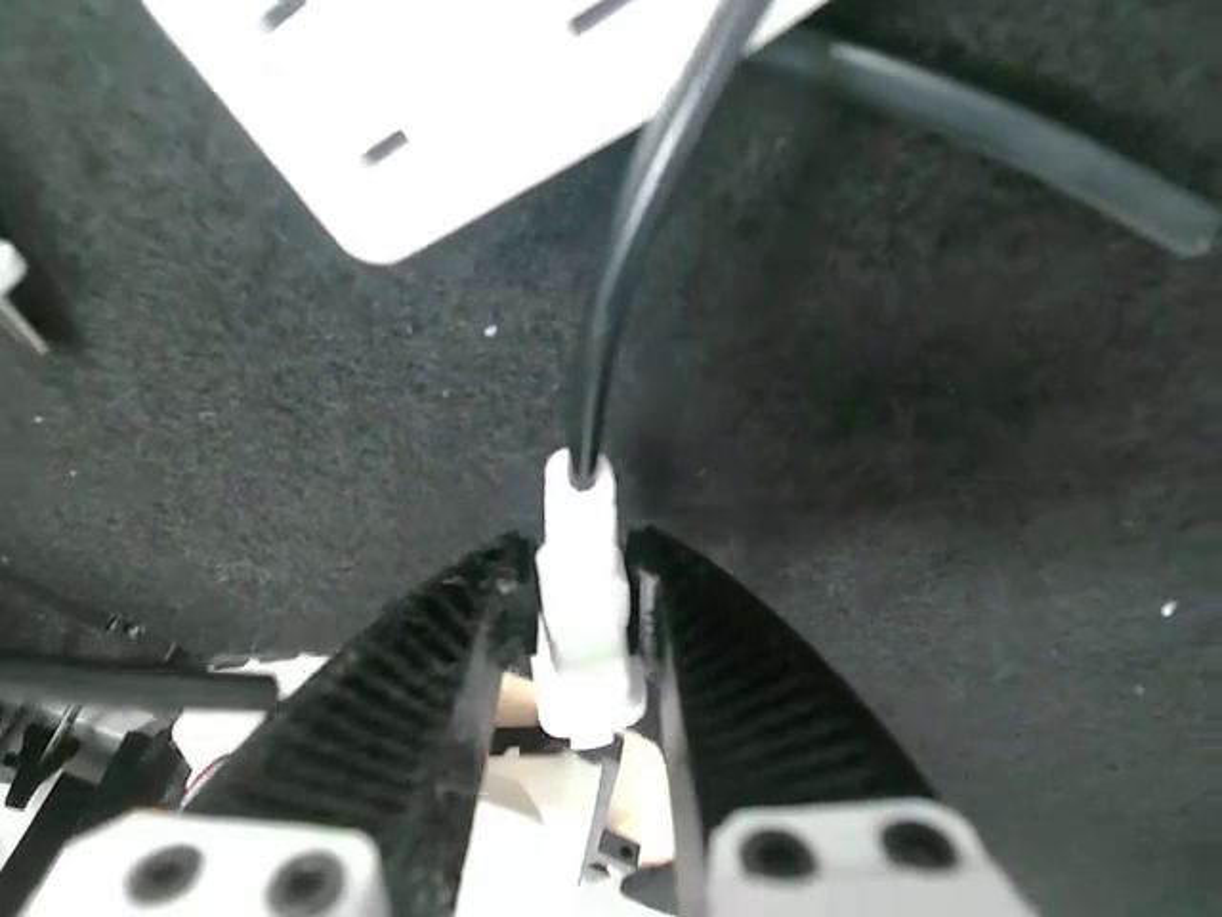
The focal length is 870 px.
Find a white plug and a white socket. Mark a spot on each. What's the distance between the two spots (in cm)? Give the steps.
White plug: pixel (581, 660), depth ≈ 12.2 cm
White socket: pixel (480, 94), depth ≈ 7.0 cm
Gap across the image ≈ 5.9 cm
Depth gap = 12.2 − 7.0 = 5.2 cm
Distance = √(gap across the image² + depth gap²) = √(5.9² + 5.2²) = 7.9 cm
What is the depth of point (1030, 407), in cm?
10.8
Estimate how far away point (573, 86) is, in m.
0.069
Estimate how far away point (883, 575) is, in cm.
13.6
